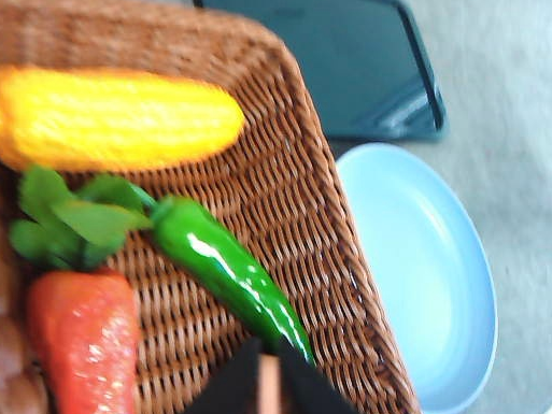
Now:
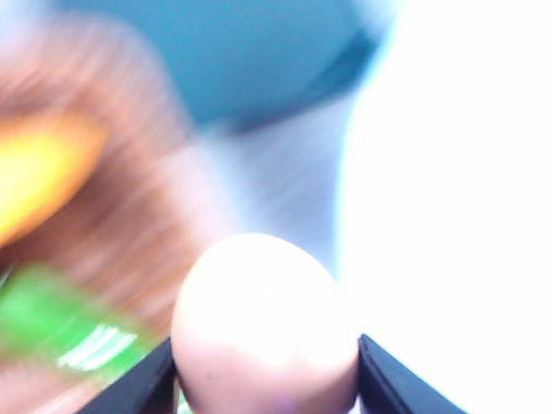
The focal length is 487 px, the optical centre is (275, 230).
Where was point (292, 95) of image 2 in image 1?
[390, 125]
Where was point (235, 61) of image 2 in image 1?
[353, 83]
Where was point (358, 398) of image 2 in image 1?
on the gripper
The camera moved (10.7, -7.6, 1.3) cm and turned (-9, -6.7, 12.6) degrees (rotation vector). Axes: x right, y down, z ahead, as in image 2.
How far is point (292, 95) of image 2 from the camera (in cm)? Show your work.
Match in image 1: (390, 125)
Lens distortion: small
Without the rotation = (390, 125) rotated by (9, 6.7, -12.6) degrees = (422, 5)
Parallax in x = 422 − 292 = 130 px
Pixels from centre = 422 − 275 = 147 px
Depth = (focal length × move right − pixels from centre × move ahead) / parallax = (487 × 10.7 − 147 × 1.3) / 130 = (5210.9 − 191.1) / 130 = 5019.8 / 130 = 38.6 cm
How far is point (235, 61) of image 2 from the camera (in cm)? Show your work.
Match in image 1: (353, 83)
Lens distortion: small
Without the rotation = (353, 83) rotated by (9, 6.7, -12.6) degrees = (373, -31)
Parallax in x = 373 − 235 = 138 px
Pixels from centre = 373 − 275 = 98 px
Depth = (focal length × move right − pixels from centre × move ahead) / parallax = (487 × 10.7 − 98 × 1.3) / 138 = (5210.9 − 127.4) / 138 = 5083.5 / 138 = 36.8 cm
